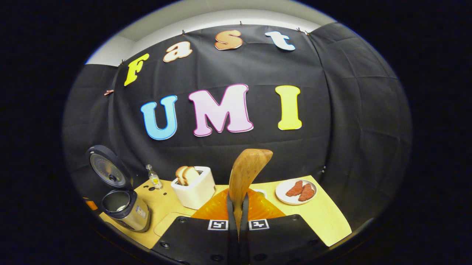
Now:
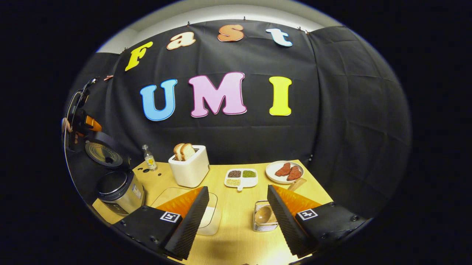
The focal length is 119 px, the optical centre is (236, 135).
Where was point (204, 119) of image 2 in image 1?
[208, 138]
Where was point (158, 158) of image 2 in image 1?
[163, 176]
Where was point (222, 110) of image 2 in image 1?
[226, 128]
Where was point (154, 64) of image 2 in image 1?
[152, 79]
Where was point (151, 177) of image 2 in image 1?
[156, 196]
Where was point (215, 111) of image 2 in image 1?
[219, 129]
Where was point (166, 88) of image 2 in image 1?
[166, 105]
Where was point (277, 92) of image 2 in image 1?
[285, 104]
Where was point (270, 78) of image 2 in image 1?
[277, 88]
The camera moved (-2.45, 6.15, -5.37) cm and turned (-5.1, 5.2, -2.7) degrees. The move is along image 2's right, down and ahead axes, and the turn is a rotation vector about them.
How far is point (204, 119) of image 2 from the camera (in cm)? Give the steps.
In image 1: (208, 138)
Lens distortion: small
With the camera's turn undone = (208, 138) rotated by (5.1, -5.2, 2.7) degrees = (196, 126)
Disparity in x = 196 - 204 = -8 px, too small to triangulate
Depth by eye ≈ 73.2 cm
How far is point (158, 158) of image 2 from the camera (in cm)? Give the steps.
In image 1: (163, 176)
Lens distortion: too large to triangulate
Depth by eye ≈ 76.5 cm
